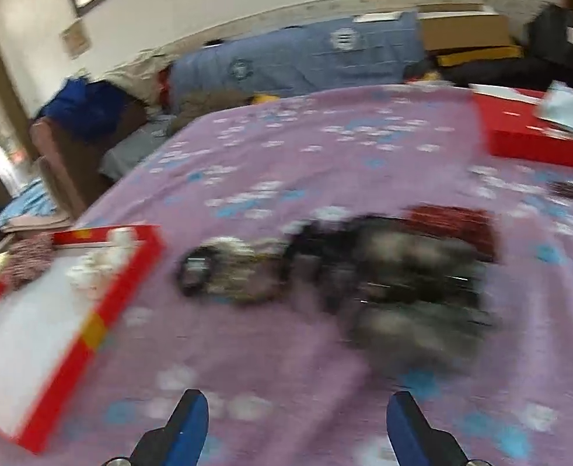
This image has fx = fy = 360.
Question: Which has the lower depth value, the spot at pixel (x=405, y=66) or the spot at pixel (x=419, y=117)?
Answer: The spot at pixel (x=419, y=117)

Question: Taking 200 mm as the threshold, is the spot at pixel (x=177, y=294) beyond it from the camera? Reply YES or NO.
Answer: YES

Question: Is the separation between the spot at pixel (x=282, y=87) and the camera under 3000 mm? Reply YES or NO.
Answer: YES

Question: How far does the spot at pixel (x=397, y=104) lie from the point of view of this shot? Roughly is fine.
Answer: 593 mm

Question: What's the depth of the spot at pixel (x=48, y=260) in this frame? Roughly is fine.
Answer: 420 mm

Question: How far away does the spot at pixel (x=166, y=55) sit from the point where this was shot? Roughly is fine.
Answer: 2045 mm

